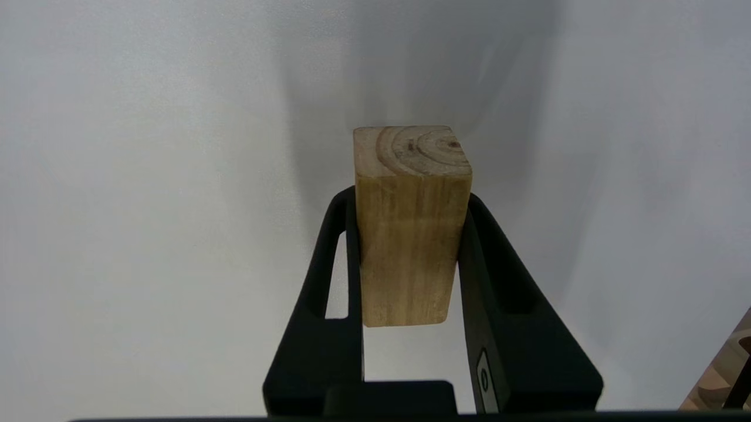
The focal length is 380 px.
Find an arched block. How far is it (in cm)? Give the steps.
Location: (410, 223)
Edge pixels: (358, 227), (463, 223)
Size in the image = √((463 − 358)² + (227 − 223)²) = 105 px
True size ≈ 2.8 cm
Distance from the camera = focal length × true size ÷ size in the image = 380 × 2.8 ÷ 105 = 10.1 cm
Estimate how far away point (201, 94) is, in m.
0.123
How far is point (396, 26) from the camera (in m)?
0.113
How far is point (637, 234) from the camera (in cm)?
15.7
